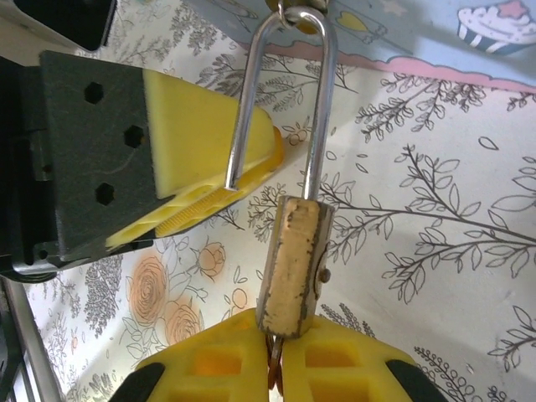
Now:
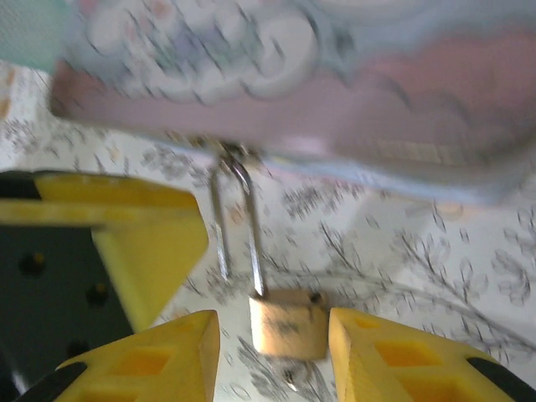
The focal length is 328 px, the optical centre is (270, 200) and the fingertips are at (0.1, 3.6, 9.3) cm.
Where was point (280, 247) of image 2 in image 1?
[345, 174]
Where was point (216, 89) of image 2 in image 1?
out of view
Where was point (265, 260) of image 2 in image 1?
[321, 191]
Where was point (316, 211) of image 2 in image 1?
[402, 130]
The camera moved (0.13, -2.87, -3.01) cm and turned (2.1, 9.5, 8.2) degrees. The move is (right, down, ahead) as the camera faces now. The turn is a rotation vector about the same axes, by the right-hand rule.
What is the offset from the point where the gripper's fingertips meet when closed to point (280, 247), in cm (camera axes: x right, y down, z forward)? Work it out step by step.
Same point in image 1: (345, 174)
Lens distortion: small
With the camera's turn undone = (345, 174) rotated by (-2.1, -9.5, -8.2) degrees = (286, 180)
Disparity in y = 180 - 247 = -67 px
Pixels from centre = 180 - 200 = -20 px
Depth = (focal length * move down - pixels from centre * move ahead) / disparity = (328 * (-2.87) - (-20) * (-3.01)) / (-67) = (-941.36 - 60.2) / (-67) = -1001.56 / (-67) = 14.9 cm
Right of the camera = (x - centre x) * depth / focal length = (280 - 270) * 14.9 / 328 = 0.5 cm
Down from the camera = (y - centre y) * depth / focal length = (247 - 200) * 14.9 / 328 = 2.1 cm
Offset = (right, down, depth) - fingertips = (0.5, 2.1, 14.9) - (0.1, 3.6, 9.3) = (0.4, -1.5, 5.6) cm
Would the fingertips close on that exact spot? no
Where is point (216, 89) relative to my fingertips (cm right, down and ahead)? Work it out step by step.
Same point in image 1: out of view, so can't triangulate
Depth by eye ≈ 8.6 cm
Right of the camera = (x - centre x) * depth / focal length = (216 - 270) * 8.6 / 328 = -1.4 cm
Down from the camera = (y - centre y) * depth / focal length = (89 - 200) * 8.6 / 328 = -2.9 cm
Offset = (right, down, depth) - fingertips = (-1.4, -2.9, 8.6) - (0.1, 3.6, 9.3) = (-1.5, -6.5, -0.7) cm
Would the fingertips close on that exact spot? no
